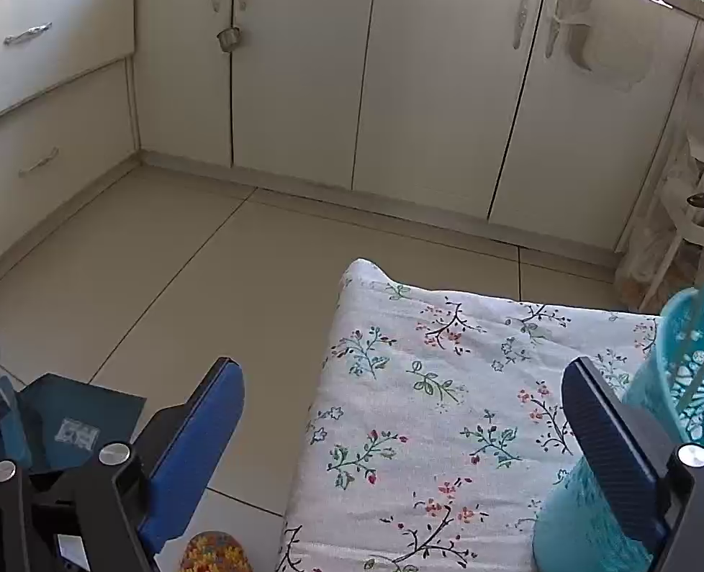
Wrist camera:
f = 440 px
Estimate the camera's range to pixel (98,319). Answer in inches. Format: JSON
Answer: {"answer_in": 34.3}
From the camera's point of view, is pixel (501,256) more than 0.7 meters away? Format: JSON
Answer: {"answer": true}
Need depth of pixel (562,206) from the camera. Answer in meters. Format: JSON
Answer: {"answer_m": 1.022}
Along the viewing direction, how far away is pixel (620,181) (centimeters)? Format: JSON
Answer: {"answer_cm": 92.4}
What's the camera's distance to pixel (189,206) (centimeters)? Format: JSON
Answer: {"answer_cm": 120.1}
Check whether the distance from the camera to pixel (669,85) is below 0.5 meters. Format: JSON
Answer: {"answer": false}
